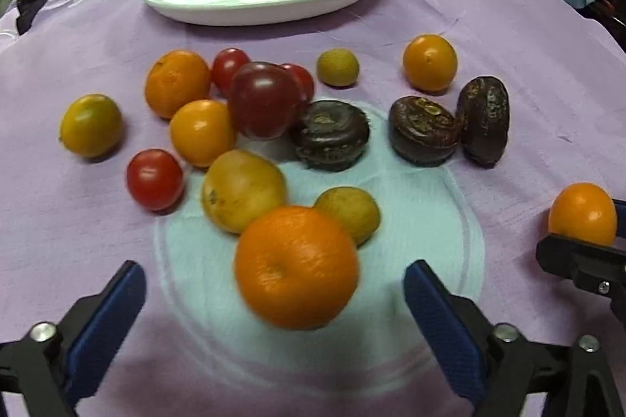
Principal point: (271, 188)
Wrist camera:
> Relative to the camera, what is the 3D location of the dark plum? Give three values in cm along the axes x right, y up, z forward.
(-0.4, 3.0, 14.4)
